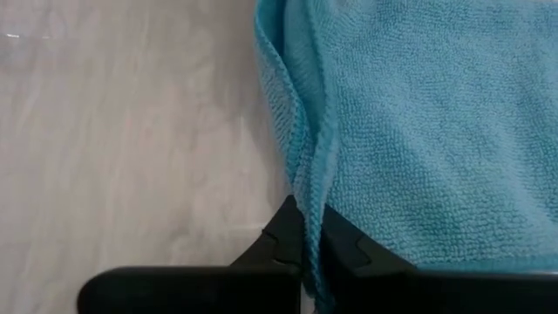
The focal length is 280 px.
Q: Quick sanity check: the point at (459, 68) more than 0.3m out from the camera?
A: no
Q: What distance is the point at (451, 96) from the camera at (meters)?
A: 0.135m
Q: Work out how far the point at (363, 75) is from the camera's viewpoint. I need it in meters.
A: 0.130m
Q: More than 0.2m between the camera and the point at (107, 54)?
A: no
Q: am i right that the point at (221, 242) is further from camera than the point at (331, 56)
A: no
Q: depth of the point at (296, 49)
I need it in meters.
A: 0.129m
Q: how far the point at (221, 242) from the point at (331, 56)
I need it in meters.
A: 0.094m
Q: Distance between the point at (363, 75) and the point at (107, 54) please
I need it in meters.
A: 0.119m
